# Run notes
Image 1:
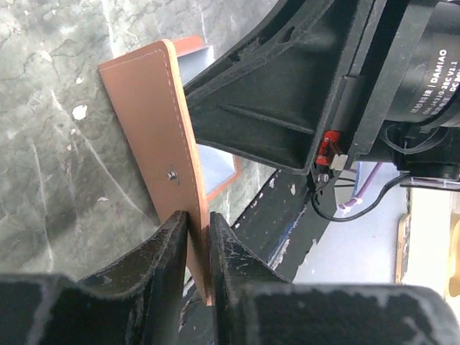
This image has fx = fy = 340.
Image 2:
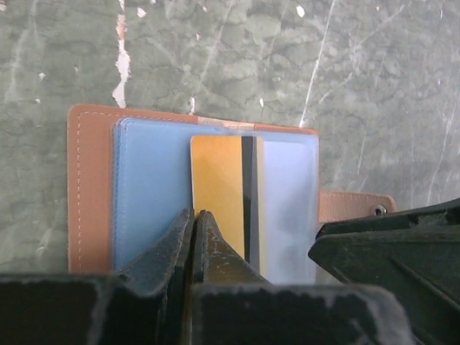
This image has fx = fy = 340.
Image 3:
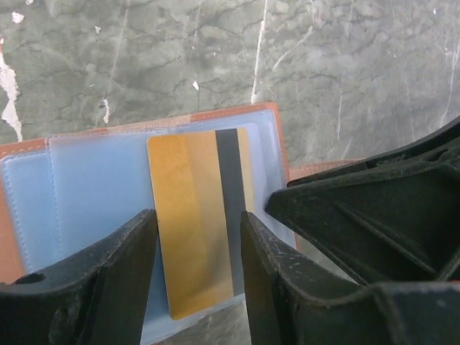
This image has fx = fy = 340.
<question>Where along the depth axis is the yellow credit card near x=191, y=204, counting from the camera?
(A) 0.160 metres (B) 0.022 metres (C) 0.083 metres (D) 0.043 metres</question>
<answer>A</answer>
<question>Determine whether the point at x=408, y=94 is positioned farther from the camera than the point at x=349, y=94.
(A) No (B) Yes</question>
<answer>B</answer>
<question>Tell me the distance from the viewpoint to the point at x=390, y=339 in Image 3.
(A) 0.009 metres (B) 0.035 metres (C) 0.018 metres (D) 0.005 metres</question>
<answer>B</answer>
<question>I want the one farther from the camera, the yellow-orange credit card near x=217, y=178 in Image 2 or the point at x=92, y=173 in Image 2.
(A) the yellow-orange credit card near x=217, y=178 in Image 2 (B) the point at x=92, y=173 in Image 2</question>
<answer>A</answer>
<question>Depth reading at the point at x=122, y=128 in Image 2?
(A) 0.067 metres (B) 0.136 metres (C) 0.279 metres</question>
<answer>B</answer>
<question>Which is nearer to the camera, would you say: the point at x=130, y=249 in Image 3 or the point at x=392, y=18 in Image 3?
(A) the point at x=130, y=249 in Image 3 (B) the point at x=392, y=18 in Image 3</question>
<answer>A</answer>
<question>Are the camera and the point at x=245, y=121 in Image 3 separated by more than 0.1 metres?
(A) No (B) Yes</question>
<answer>B</answer>
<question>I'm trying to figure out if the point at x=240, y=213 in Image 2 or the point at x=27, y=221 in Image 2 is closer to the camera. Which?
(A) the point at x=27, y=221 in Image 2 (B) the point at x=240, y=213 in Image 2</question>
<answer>A</answer>
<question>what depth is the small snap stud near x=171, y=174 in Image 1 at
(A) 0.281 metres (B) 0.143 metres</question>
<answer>B</answer>
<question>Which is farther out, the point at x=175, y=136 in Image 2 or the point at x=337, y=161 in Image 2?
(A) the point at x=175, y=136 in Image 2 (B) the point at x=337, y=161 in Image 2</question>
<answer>B</answer>
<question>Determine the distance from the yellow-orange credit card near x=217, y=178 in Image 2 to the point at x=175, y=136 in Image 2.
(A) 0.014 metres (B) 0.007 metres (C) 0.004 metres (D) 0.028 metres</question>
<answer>D</answer>
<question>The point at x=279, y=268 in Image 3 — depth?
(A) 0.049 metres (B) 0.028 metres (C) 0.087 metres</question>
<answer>C</answer>
